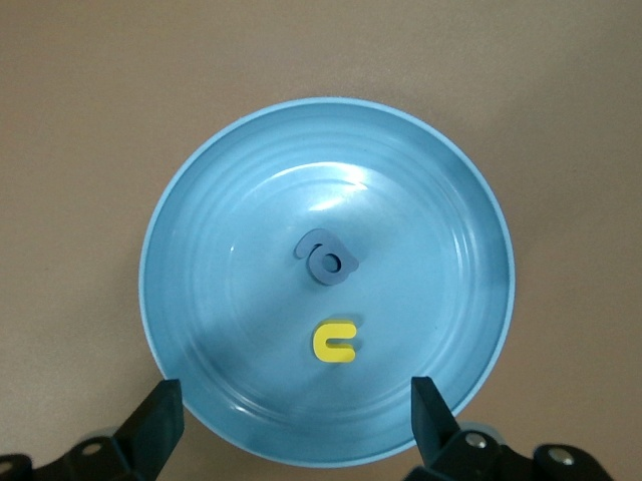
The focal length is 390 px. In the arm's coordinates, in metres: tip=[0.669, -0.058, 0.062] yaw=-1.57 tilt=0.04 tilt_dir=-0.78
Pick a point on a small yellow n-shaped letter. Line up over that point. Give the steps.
Small yellow n-shaped letter: pixel (333, 328)
Going straight down, the gripper lands at: (301, 335)
Offset right in the picture ~ 0.019 m
Offset up in the picture ~ 0.006 m
Picture right, in the arm's axes = (cos(yaw), sin(yaw)) = (cos(-1.57), sin(-1.57)) = (0.001, -1.000)
Picture up, in the arm's axes = (-sin(yaw), cos(yaw)) = (1.000, 0.001)
Move = offset right * picture right + offset up * picture up = 0.019 * (0.001, -1.000) + 0.006 * (1.000, 0.001) = (0.006, -0.019) m
New position = tip + move = (0.669, -0.058) + (0.006, -0.019) = (0.675, -0.077) m
Distance to move = sqrt(0.006**2 + (-0.019)**2) = 0.01992 m
Lined up already (within 0.02 m)? 0.01992 < 0.02, so yes
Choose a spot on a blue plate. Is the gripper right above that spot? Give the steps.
Blue plate: pixel (235, 306)
Going straight down, the gripper lands at: (301, 335)
Offset right in the picture ~ -0.037 m
Offset up in the picture ~ 0.019 m
Picture right, in the arm's axes = (cos(yaw), sin(yaw)) = (cos(-1.57), sin(-1.57)) = (0.001, -1.000)
Picture up, in the arm's axes = (-sin(yaw), cos(yaw)) = (1.000, 0.001)
Move = offset right * picture right + offset up * picture up = -0.037 * (0.001, -1.000) + 0.019 * (1.000, 0.001) = (0.019, 0.037) m
New position = tip + move = (0.669, -0.058) + (0.019, 0.037) = (0.688, -0.021) m
Distance to move = sqrt(0.019**2 + 0.037**2) = 0.042 m
Lined up (within 0.02 m)? 0.042 >= 0.02, so no
